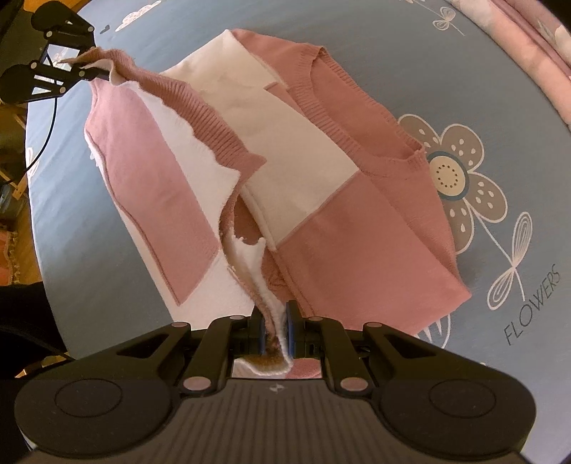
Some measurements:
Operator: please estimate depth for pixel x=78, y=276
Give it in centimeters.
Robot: About 31.2 cm.
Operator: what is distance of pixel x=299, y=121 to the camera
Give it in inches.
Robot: About 10.6 in.
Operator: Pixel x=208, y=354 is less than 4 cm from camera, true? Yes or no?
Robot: No.
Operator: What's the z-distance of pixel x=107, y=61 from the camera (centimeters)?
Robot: About 18.7 cm.
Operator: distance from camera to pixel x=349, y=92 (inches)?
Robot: About 11.1 in.
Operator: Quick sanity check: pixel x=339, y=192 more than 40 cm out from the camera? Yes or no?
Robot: No.
